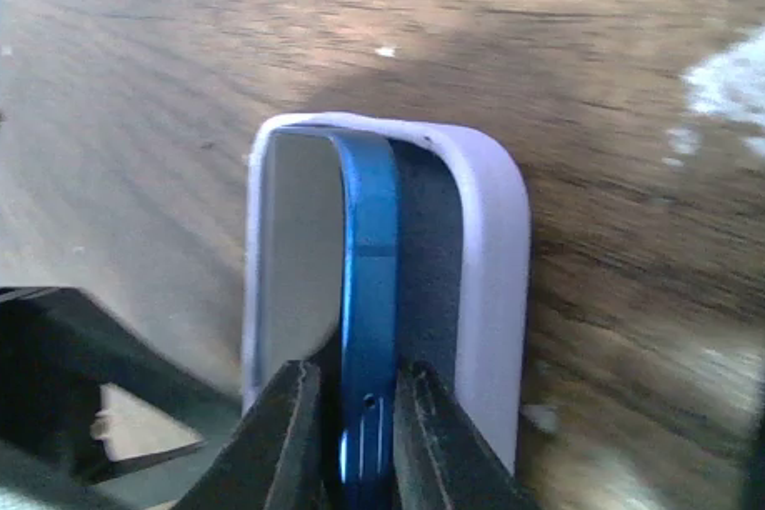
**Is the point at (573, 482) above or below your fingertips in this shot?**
In the shot, the point at (573, 482) is below the fingertips.

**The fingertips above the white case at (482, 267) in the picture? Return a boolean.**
False.

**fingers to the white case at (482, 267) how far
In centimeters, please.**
About 2.8 centimeters from the white case at (482, 267).

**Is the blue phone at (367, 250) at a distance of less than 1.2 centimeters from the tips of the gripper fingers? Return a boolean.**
false

